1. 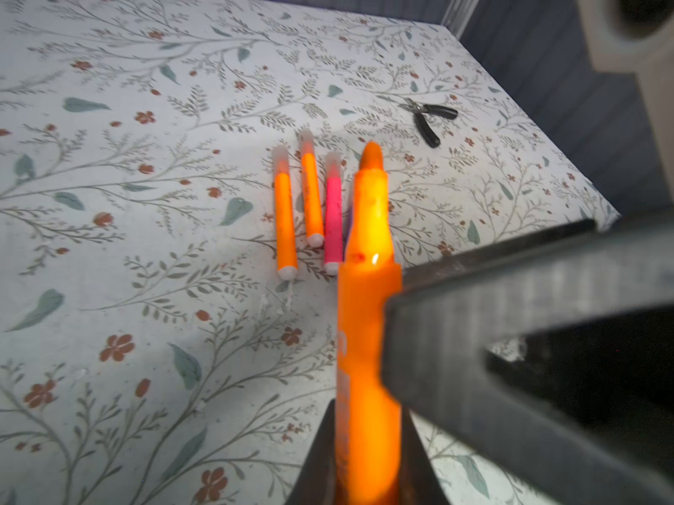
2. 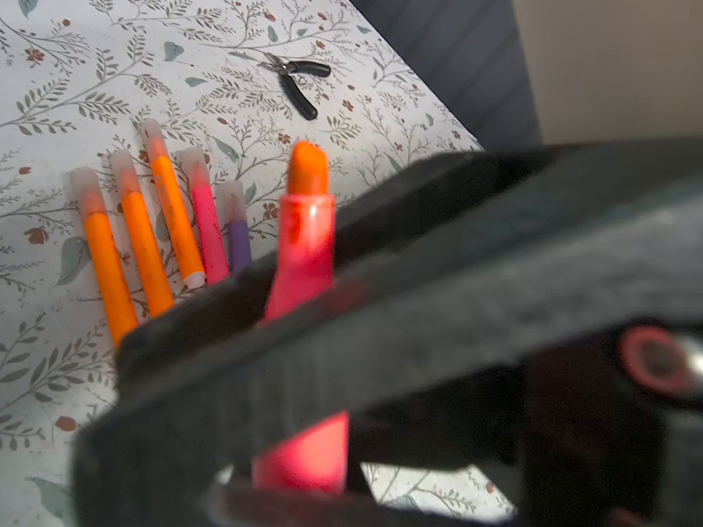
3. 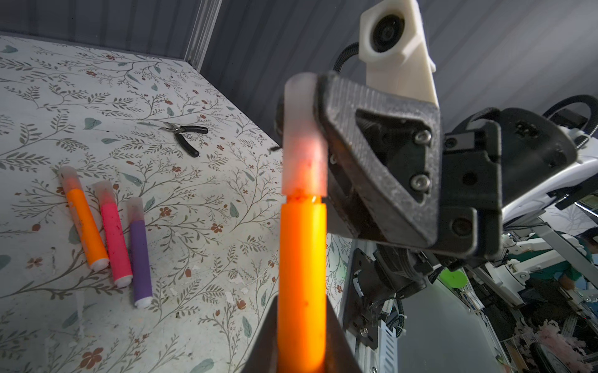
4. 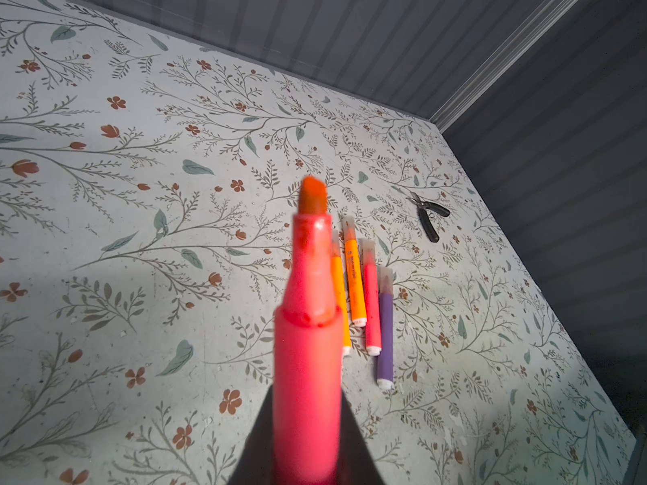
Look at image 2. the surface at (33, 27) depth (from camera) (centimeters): 25.7
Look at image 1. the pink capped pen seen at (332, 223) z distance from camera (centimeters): 25.7
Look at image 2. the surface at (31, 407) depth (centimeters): 17.2
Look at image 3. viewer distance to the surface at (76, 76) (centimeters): 37.1
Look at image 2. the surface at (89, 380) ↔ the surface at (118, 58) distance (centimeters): 25.5
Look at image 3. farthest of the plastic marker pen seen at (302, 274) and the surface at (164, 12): surface at (164, 12)
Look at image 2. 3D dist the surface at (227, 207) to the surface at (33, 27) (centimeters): 21.1
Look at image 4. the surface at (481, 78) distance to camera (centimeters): 70.8
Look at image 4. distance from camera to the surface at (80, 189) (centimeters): 21.0
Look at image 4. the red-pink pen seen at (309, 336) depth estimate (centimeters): 5.2
